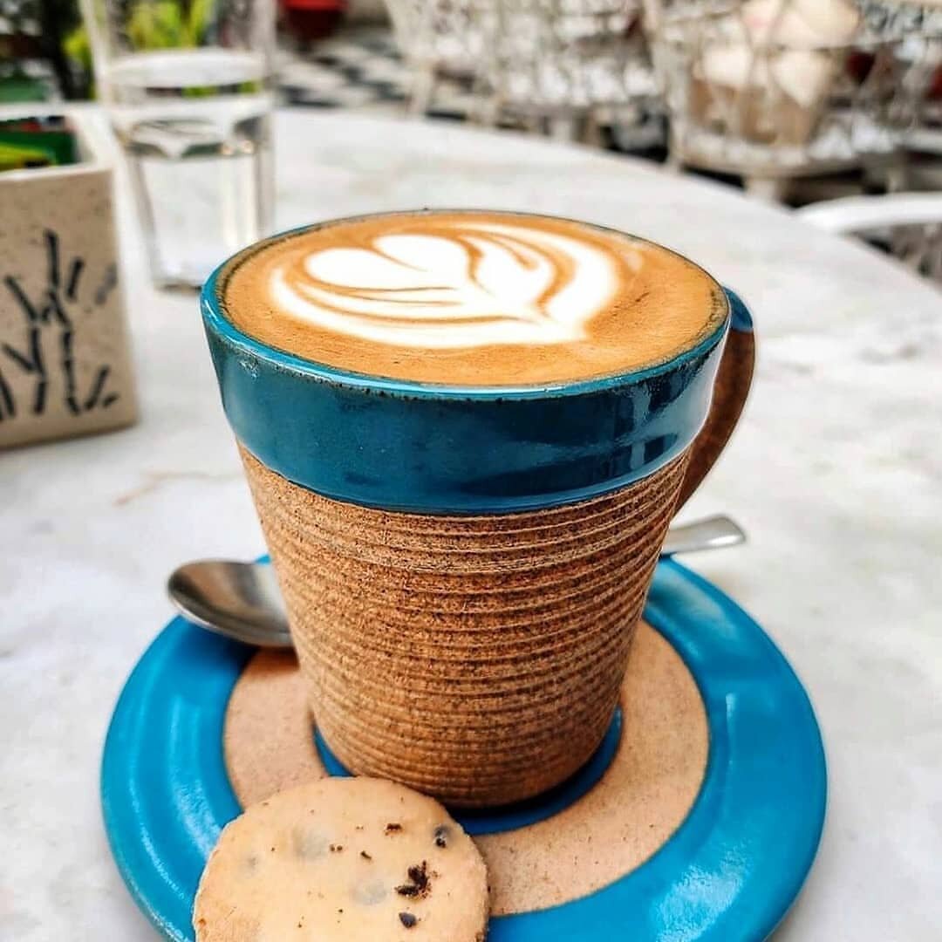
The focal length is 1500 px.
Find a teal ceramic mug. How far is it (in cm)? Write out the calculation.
Pixel: (466, 529)
Edge pixels: (442, 218), (489, 802)
Size in pixels = sqrt((489 - 442)^2 + (802 - 218)^2) = 586 px
True size ≈ 9.5 cm
Depth = focal length * true size / size in pixels = 1500 * 9.5 / 586 = 24.3 cm
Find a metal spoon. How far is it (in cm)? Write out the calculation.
Pixel: (261, 597)
Edge pixels: (176, 605), (741, 530)
Size in pixels = sqrt((741 - 176)^2 + (605 - 530)^2) = 570 px
True size ≈ 12.1 cm
Depth = focal length * true size / size in pixels = 1500 * 12.1 / 570 = 31.8 cm
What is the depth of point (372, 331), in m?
0.249
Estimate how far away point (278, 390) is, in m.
0.233
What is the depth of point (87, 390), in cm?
40.7
